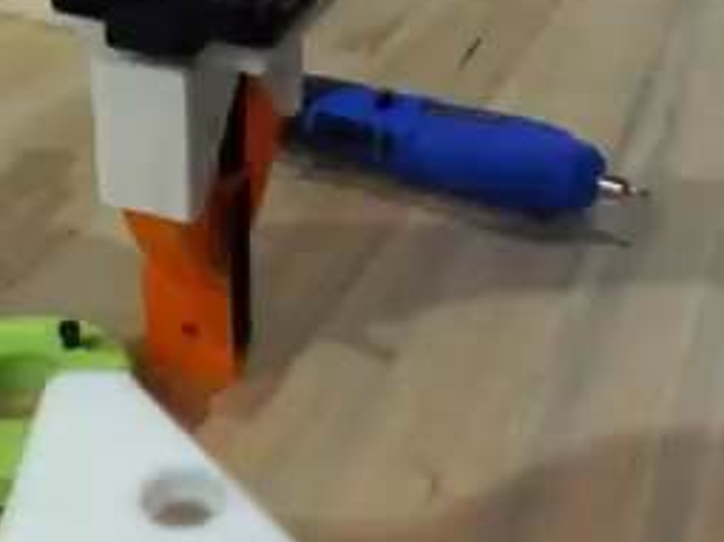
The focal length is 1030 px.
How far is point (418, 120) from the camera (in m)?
0.526
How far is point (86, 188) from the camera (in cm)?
54.0
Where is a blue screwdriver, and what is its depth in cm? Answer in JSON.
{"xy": [498, 160], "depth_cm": 50.6}
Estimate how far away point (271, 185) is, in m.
0.547
